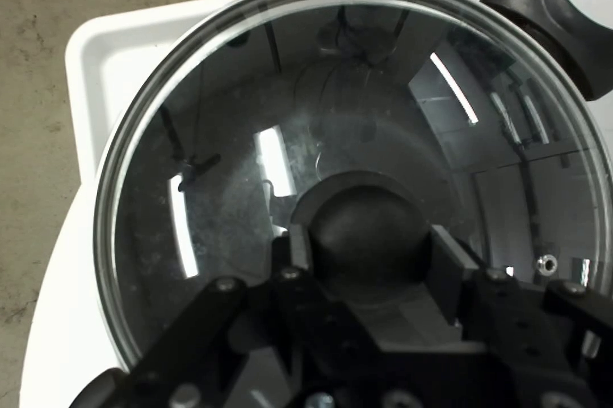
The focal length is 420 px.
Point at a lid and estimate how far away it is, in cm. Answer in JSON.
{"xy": [307, 91], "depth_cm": 21.8}
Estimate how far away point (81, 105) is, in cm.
31.2
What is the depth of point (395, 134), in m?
0.216
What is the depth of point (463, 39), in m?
0.207
